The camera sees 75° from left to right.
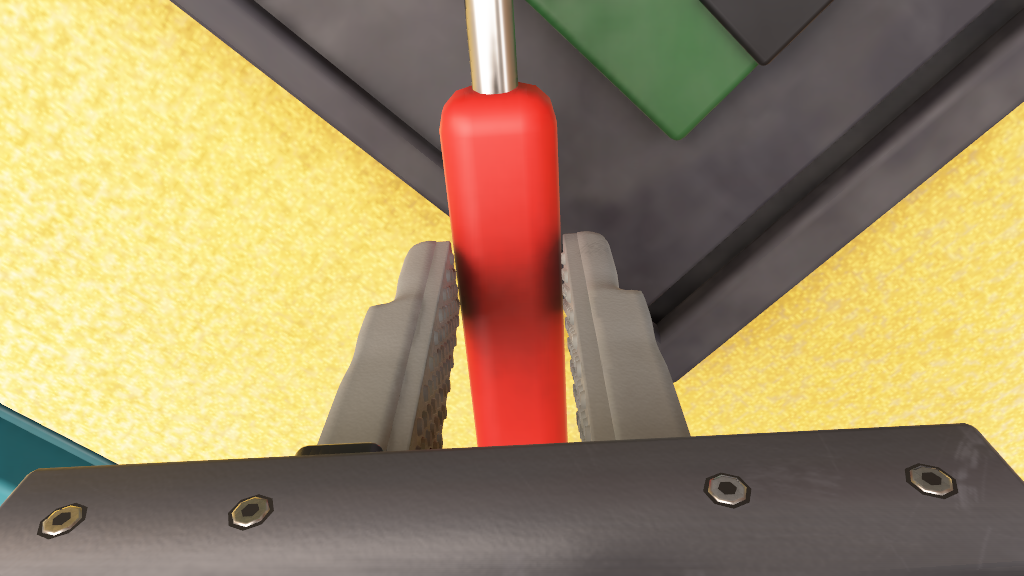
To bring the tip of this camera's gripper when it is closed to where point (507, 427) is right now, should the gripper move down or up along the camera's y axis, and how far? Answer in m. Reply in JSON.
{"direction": "down", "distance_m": 0.041}

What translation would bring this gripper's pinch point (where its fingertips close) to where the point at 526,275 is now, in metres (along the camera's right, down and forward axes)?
(0.004, 0.001, -0.008)

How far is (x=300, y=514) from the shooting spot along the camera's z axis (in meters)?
0.070

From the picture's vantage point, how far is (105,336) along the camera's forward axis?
280mm

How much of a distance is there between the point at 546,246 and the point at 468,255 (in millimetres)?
18

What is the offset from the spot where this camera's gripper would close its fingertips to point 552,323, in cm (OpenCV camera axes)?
(1.1, 1.3, 0.1)

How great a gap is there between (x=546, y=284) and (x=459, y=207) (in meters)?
0.028

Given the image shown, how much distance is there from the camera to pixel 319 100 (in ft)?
0.628

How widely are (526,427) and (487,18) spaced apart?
0.335ft

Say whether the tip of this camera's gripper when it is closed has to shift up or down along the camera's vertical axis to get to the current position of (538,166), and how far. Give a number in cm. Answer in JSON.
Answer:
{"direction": "up", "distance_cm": 2.2}

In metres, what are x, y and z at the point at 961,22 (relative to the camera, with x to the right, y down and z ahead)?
(0.126, -0.075, 0.187)

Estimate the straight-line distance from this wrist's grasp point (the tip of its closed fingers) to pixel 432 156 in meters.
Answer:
0.057

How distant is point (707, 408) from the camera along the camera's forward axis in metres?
0.298

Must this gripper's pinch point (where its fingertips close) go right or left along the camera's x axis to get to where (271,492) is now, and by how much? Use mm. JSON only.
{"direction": "left", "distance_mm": 26}

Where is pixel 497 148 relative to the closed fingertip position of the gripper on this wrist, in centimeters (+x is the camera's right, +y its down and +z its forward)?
(-0.2, -2.6, -2.3)

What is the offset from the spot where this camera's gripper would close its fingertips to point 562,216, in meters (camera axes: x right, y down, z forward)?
(0.017, -0.019, 0.053)

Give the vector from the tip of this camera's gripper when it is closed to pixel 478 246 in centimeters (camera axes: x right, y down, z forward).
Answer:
(-0.7, -0.6, -1.1)

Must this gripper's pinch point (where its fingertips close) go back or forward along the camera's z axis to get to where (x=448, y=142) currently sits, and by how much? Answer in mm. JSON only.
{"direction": "back", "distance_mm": 21}

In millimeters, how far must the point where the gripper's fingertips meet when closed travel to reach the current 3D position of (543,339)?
19

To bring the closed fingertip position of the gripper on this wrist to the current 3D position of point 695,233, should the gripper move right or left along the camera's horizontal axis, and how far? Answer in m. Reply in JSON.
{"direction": "right", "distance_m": 0.061}
